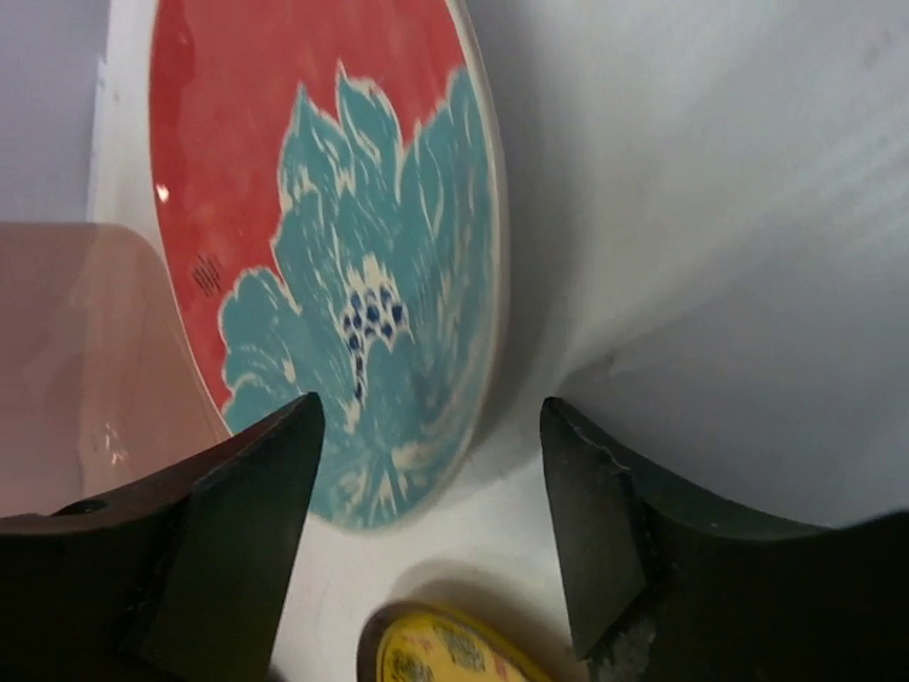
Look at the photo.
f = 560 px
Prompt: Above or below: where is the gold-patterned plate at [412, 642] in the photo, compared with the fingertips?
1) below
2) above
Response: 1

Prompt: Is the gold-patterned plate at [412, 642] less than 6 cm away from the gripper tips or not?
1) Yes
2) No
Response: 2

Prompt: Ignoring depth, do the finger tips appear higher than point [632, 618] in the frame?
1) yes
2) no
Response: 1

